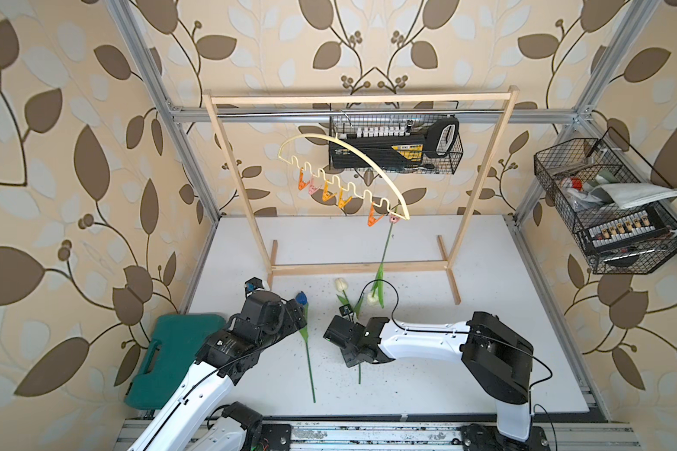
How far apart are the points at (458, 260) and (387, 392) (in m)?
0.51
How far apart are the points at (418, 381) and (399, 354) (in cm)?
30.3
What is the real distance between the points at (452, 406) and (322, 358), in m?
0.36
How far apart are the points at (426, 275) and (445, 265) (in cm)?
7.0
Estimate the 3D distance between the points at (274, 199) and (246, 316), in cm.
70.7
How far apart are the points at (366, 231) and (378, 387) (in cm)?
41.3
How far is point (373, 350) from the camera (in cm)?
62.8
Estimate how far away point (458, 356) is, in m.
0.50
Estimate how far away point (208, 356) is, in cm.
51.8
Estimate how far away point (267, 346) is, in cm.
65.5
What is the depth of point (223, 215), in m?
1.27
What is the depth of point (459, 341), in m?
0.51
